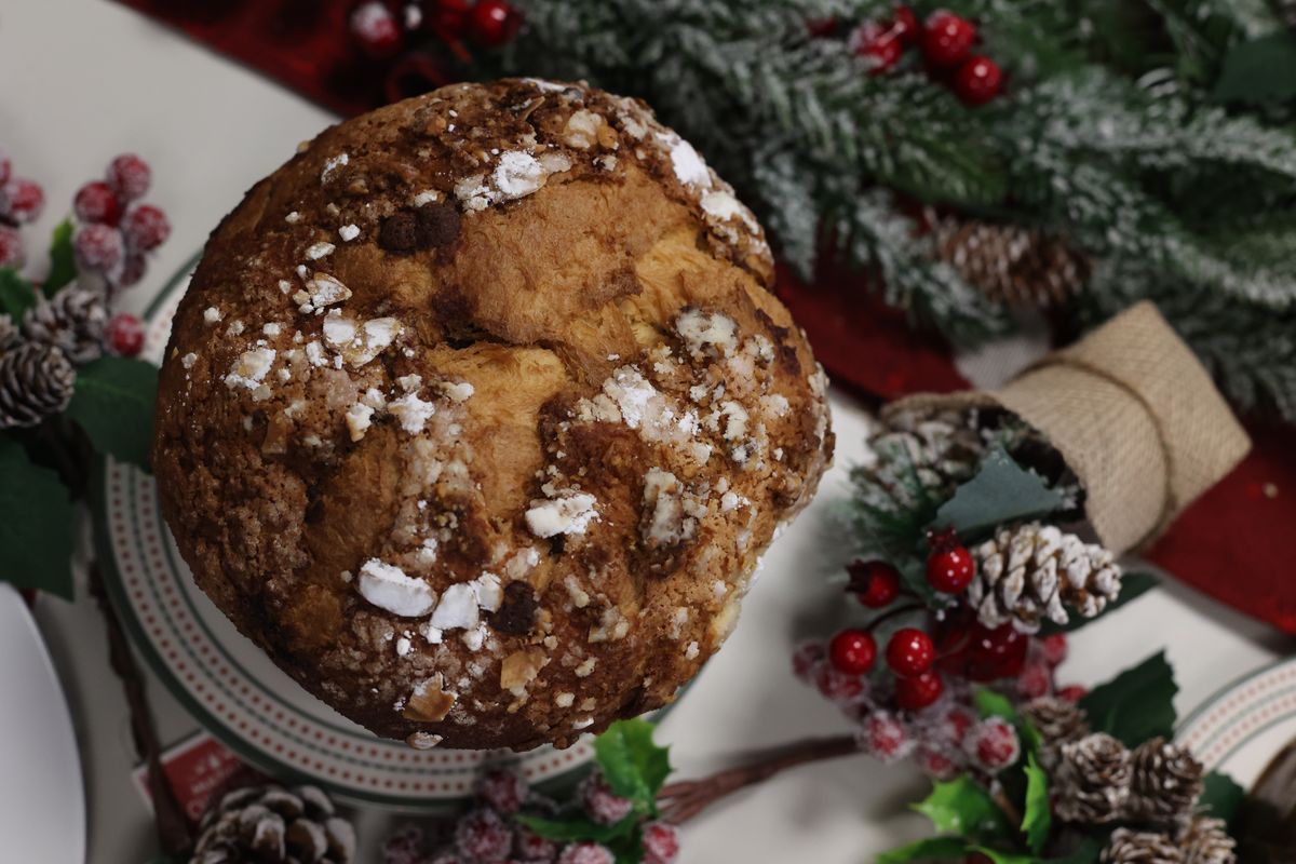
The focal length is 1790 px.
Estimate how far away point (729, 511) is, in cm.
46.0
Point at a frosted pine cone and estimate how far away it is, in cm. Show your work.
Pixel: (1041, 578)
Edge pixels: (968, 585), (1120, 572)
Size in the image = √((1120 - 968)² + (585 - 572)²) = 153 px
Physical size ≈ 4.5 cm
Depth = focal length · physical size / size in the image = 1790 · 4.5 / 153 = 52.6 cm
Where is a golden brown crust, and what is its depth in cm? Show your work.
Pixel: (486, 416)
Edge pixels: (331, 701), (647, 116)
Size in the image = √((647 - 331)² + (701 - 116)²) = 665 px
Physical size ≈ 16.8 cm
Depth = focal length · physical size / size in the image = 1790 · 16.8 / 665 = 45.2 cm
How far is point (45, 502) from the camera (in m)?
0.519
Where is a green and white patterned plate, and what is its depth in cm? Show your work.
Pixel: (252, 677)
Edge pixels: (99, 491), (427, 810)
Size in the image = √((427 - 99)² + (810 - 491)²) = 458 px
Physical size ≈ 13.8 cm
Depth = focal length · physical size / size in the image = 1790 · 13.8 / 458 = 53.9 cm
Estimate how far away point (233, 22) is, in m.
0.578
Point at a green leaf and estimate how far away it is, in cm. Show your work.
Pixel: (997, 496)
Edge pixels: (935, 514), (1055, 489)
Size in the image = √((1055 - 935)² + (514 - 489)²) = 123 px
Physical size ≈ 3.6 cm
Depth = focal length · physical size / size in the image = 1790 · 3.6 / 123 = 52.4 cm
